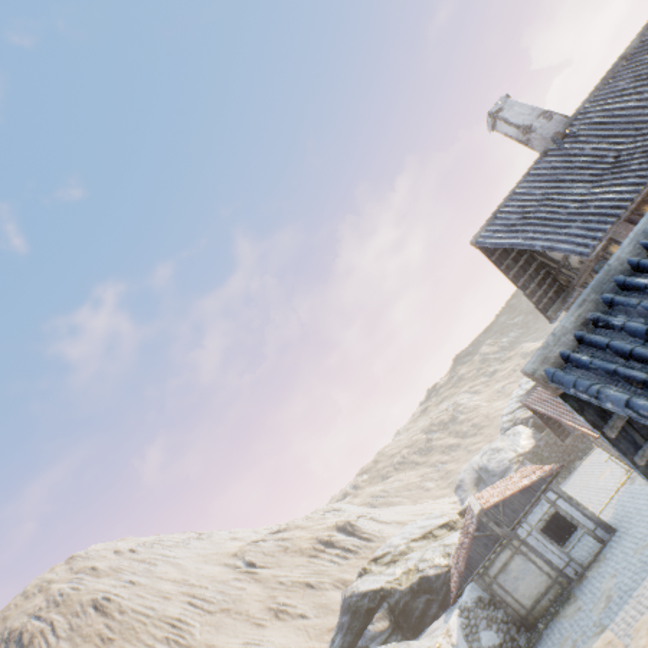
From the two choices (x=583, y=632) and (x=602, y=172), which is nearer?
(x=602, y=172)

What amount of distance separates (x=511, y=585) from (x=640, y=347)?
2253 cm

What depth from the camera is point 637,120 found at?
13.4 m

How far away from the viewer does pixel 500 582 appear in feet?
72.3

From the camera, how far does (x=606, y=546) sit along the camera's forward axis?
2140cm

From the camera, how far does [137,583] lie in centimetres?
6767

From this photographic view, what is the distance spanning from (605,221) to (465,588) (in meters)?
18.0

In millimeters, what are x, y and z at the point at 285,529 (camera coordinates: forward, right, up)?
(75837, -6777, -33672)

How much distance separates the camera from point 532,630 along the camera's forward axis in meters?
21.2

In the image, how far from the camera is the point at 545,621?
20.8m

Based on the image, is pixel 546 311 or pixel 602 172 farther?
pixel 546 311

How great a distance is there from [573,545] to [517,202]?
19505mm

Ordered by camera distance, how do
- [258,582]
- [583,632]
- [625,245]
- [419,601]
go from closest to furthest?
[625,245], [583,632], [419,601], [258,582]

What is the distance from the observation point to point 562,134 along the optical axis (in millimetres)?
14832

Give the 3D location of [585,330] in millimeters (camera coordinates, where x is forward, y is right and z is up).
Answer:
(3912, 2045, -49)

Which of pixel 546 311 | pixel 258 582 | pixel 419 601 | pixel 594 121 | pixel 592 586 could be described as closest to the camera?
pixel 594 121

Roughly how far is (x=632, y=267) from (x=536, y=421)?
45.2 metres

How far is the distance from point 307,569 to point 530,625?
151 feet

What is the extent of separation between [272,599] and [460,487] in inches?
1132

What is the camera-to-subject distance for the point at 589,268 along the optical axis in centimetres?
1412

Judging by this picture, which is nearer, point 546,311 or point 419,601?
point 546,311

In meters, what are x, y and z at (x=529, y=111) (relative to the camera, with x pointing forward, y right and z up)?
(15.93, 6.64, 7.03)

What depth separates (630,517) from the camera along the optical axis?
2149cm
